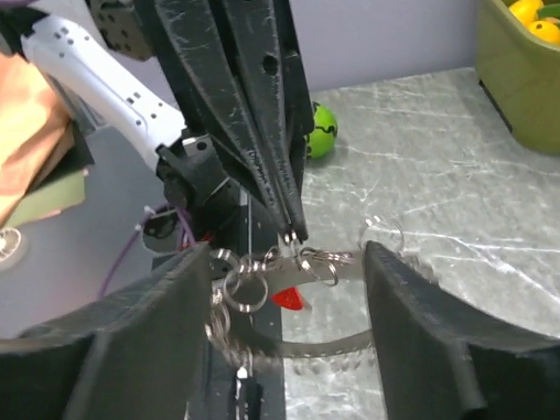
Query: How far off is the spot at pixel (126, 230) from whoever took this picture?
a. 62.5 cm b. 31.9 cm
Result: a. 62.5 cm
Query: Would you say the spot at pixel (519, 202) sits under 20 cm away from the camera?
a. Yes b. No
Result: b. No
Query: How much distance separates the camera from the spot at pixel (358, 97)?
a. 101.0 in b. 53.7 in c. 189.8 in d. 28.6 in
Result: d. 28.6 in
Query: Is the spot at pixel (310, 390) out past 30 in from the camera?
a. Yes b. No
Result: b. No
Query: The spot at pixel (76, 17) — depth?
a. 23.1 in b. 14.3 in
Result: b. 14.3 in
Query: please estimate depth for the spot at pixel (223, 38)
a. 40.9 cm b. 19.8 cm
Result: b. 19.8 cm
